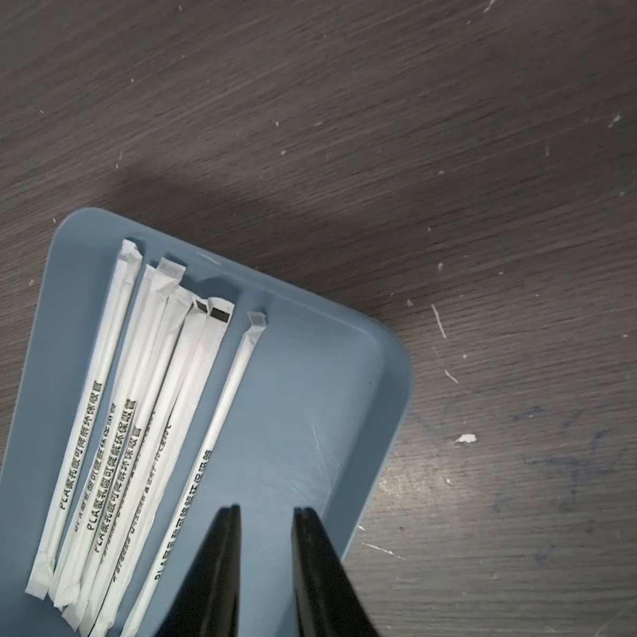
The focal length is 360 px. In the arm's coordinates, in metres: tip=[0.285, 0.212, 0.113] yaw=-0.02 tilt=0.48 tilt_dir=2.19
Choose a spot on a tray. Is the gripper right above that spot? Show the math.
Tray: at (321, 401)
Spot straight below the gripper: (334, 408)
Error right in the image ≈ -0.007 m
Error up in the image ≈ 0.003 m
Image right, in the arm's axes = (cos(yaw), sin(yaw)) = (cos(-0.02), sin(-0.02)) = (1.000, -0.020)
Image up, in the arm's axes = (-sin(yaw), cos(yaw)) = (0.020, 1.000)
Move = error right × image right + error up × image up = -0.007 × (1.000, -0.020) + 0.003 × (0.020, 1.000) = (-0.007, 0.003) m
Goal = tip + move = (0.285, 0.212) + (-0.007, 0.003) = (0.278, 0.215) m
Length of the move = √((-0.007)² + 0.003²) = 0.008 m
Lined up (within 0.02 m)? 0.008 < 0.02, so yes
